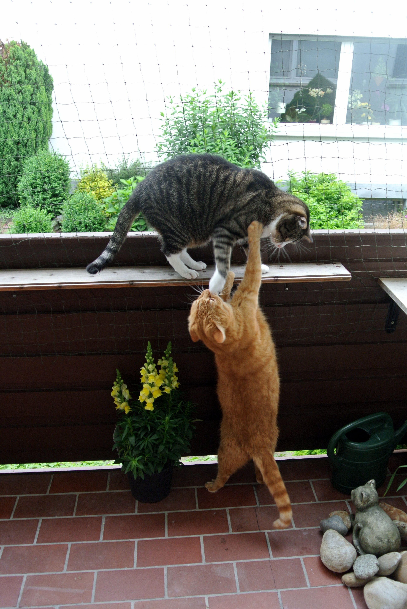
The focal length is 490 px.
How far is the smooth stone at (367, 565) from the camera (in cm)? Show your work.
Opposite edges: (352, 566), (379, 566)
Real size ≈ 8.1 cm
Size in the image = 379 - 352 = 27 px
Distance = focal length * real size / size in the image = 490 * 8.1 / 27 = 147.0 cm
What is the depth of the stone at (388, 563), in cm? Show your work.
Opposite edges: (377, 559), (400, 559)
Real size ≈ 7.1 cm
Size in the image = 400 - 377 = 23 px
Distance = focal length * real size / size in the image = 490 * 7.1 / 23 = 151.3 cm
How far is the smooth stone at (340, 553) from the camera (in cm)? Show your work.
Opposite edges: (334, 530), (335, 572)
Real size ≈ 15.0 cm
Size in the image = sqrt((335 - 334)^2 + (572 - 530)^2) = 42 px
Distance = focal length * real size / size in the image = 490 * 15.0 / 42 = 175.0 cm
